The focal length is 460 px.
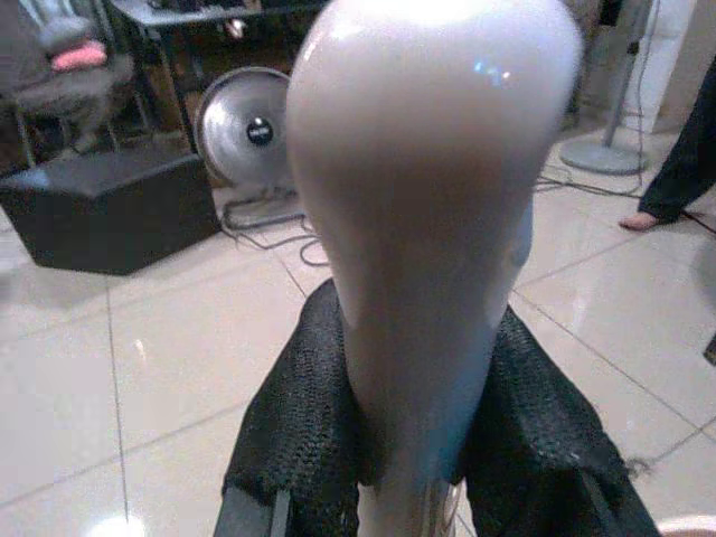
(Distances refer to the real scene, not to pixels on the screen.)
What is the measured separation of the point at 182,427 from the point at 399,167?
1.002 meters

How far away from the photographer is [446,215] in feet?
0.208

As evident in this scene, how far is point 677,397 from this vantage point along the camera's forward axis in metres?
0.943

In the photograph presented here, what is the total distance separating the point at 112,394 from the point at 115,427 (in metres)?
0.094

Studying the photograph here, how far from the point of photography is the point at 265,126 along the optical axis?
1.458 meters

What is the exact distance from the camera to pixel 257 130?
1.451 m

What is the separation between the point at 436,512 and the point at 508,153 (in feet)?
0.201

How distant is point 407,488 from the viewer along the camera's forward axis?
0.072 metres

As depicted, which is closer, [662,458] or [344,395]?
[344,395]

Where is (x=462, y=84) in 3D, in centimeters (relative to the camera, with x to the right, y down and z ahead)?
(1.2, -2.3, 5.7)

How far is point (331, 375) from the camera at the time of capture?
6.3 cm

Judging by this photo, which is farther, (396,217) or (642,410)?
(642,410)

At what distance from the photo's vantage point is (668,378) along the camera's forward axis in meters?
0.979

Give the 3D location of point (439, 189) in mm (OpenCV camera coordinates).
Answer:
(10, -11, 61)

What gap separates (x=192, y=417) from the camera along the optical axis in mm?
946

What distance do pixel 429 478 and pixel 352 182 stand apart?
4.6 centimetres

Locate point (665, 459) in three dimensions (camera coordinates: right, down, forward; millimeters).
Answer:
(557, 351, 843)

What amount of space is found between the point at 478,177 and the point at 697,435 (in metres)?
1.079

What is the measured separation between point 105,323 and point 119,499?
0.510 m

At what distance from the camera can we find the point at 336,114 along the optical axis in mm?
61
